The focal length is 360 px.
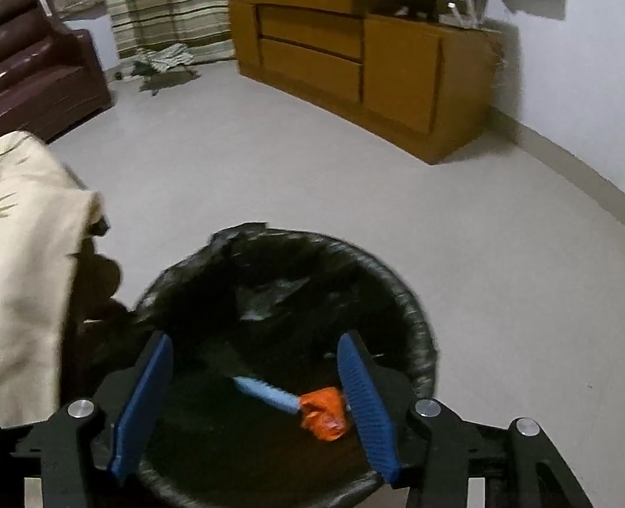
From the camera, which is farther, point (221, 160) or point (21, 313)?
point (221, 160)

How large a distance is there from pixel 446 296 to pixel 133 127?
5.277 ft

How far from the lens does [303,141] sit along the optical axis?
137.8 cm

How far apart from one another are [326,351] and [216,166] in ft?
3.59

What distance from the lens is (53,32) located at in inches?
59.29

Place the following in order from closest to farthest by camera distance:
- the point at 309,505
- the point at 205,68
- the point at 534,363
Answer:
the point at 309,505 → the point at 534,363 → the point at 205,68

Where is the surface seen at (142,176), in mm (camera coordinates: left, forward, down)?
(652, 1259, -305)

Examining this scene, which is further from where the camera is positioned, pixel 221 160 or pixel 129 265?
pixel 221 160

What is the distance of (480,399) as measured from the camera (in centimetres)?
68.0

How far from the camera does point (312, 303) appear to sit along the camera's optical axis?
1.086ft

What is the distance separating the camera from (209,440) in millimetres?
272

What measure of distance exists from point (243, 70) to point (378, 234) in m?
1.47

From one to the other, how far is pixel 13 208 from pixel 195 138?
1.35 m

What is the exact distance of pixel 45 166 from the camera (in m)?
0.33

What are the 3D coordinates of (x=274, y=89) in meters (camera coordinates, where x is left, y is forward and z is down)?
(0.181, 1.771, -0.880)

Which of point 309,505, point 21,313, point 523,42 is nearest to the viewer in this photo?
point 21,313

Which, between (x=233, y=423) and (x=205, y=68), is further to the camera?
(x=205, y=68)

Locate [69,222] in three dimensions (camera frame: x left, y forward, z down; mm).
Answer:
(178, 220, -23)

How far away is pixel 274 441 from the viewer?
0.980 feet

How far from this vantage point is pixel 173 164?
1301 mm

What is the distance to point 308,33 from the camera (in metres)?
1.33

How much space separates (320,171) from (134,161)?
0.78m

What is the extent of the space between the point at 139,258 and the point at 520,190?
1.35m
